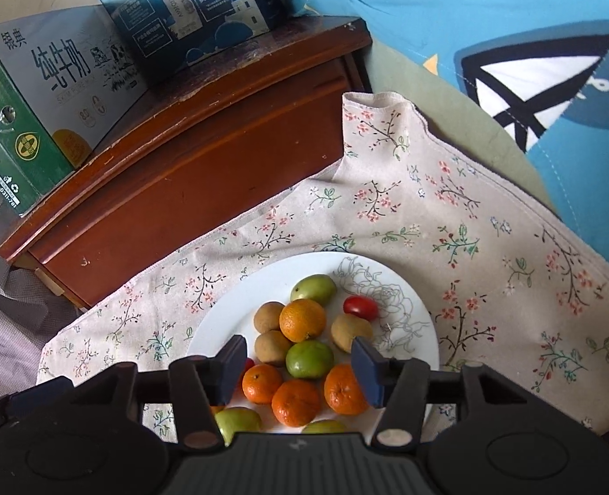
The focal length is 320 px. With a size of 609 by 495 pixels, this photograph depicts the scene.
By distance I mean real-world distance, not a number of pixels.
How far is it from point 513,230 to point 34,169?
1.388 ft

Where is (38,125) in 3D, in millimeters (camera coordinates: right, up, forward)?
(-253, 122, 222)

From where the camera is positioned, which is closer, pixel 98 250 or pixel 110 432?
pixel 110 432

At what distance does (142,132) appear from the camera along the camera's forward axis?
0.265 m

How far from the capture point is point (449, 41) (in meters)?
0.160

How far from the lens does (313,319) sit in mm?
230

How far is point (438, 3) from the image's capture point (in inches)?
5.69

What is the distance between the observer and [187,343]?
295mm

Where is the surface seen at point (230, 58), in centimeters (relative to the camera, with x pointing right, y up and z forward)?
(-8.1, 21.3, 31.9)

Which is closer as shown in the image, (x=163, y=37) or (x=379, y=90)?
(x=379, y=90)

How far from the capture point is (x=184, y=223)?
0.362 meters

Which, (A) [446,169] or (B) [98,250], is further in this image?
(B) [98,250]

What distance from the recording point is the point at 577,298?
5.40 inches

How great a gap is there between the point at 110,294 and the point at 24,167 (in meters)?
0.212

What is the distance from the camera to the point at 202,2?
365 mm

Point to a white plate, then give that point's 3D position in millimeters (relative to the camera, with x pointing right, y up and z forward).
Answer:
(408, 318), at (74, -50, 223)

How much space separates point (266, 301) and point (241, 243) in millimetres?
97

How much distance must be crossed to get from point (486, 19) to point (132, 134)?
290mm
